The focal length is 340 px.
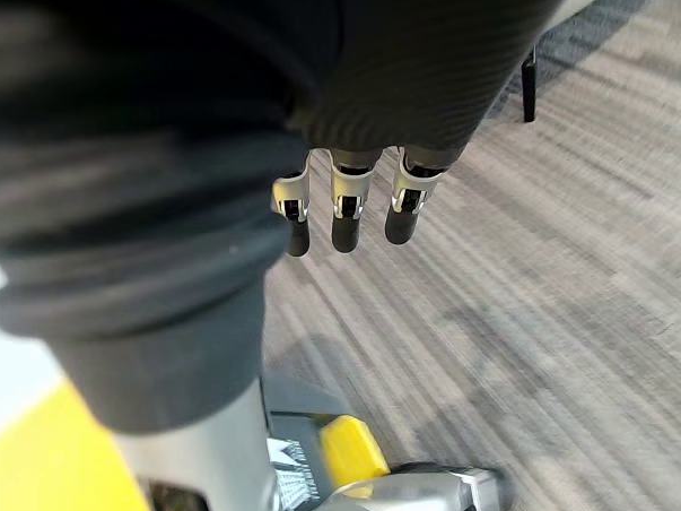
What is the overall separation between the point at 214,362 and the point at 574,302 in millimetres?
608

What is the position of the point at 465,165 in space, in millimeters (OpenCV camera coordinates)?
(248, -178, 693)

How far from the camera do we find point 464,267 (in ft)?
2.062

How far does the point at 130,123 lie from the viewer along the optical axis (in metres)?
0.040

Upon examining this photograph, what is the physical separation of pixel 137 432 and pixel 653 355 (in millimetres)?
623

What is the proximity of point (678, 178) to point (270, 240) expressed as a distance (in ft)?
2.283

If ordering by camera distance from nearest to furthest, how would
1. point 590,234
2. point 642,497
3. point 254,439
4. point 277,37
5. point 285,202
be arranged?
point 277,37, point 254,439, point 285,202, point 642,497, point 590,234

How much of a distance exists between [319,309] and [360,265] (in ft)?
0.444

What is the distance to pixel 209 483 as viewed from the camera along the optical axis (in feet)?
0.218

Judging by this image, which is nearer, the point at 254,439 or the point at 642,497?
the point at 254,439

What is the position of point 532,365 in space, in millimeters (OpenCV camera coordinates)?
(294, 170, 529)

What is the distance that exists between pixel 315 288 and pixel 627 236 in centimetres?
55.8

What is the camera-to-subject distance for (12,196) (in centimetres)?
3.9

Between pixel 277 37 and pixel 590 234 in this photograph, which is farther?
pixel 590 234

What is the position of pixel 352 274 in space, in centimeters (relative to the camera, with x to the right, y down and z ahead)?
(2.5, 4.2, 74.0)

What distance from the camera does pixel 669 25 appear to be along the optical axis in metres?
0.588

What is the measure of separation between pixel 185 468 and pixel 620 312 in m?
0.616

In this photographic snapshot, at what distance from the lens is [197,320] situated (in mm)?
55

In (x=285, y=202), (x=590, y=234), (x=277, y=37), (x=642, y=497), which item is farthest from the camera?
(x=590, y=234)

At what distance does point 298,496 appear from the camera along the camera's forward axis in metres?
0.334

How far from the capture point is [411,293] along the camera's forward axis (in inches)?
26.02

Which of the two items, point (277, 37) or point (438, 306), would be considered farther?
point (438, 306)

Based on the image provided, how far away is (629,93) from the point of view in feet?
1.929
